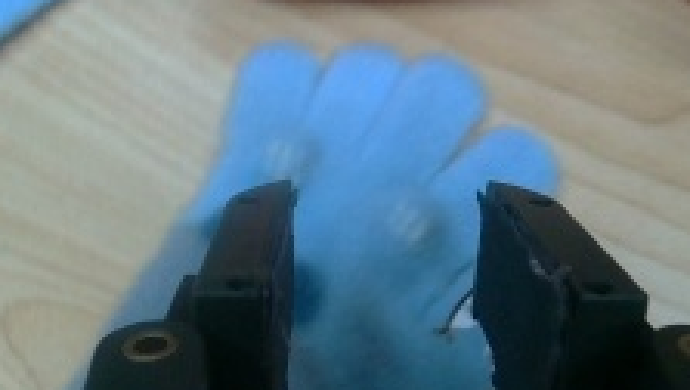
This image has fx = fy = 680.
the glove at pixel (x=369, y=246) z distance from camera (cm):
12.0
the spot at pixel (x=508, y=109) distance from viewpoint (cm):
16.5
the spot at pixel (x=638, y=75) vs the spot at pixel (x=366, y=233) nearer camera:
spot at pixel (x=366, y=233)
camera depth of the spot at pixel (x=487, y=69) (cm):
17.0
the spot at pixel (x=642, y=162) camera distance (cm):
16.1
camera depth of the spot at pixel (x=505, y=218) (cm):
8.6
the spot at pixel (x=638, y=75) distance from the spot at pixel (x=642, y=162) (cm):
2.6
